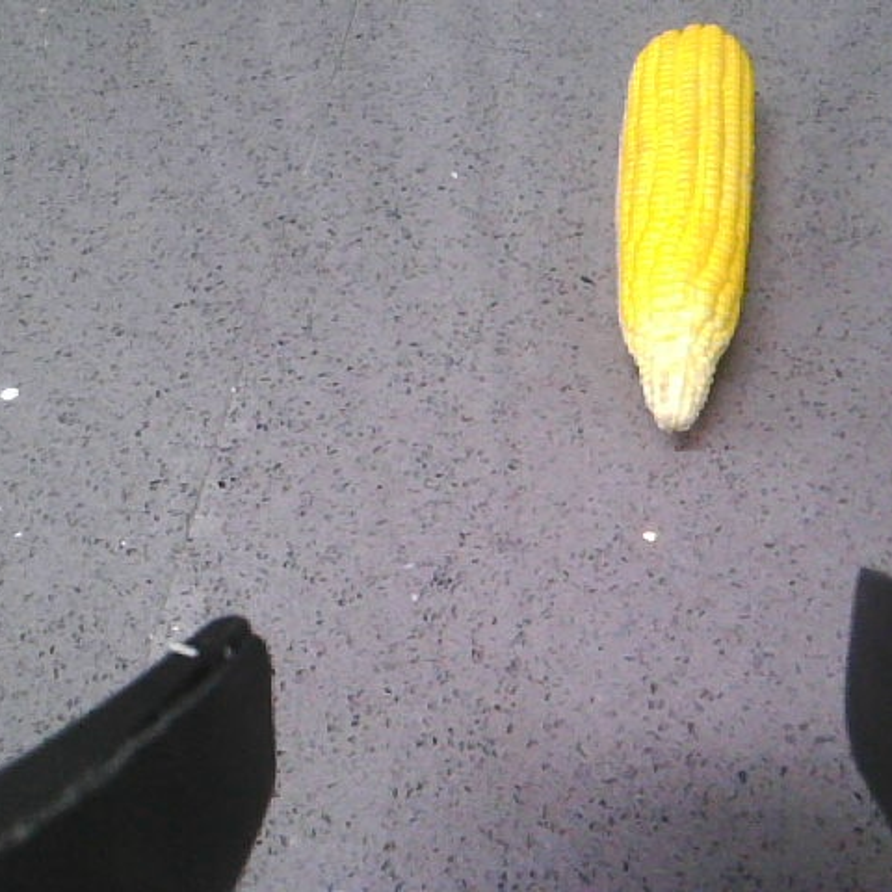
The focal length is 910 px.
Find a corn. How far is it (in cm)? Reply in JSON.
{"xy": [684, 194], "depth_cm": 31.5}
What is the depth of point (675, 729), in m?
0.258
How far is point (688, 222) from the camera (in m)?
0.308
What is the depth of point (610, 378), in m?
0.326
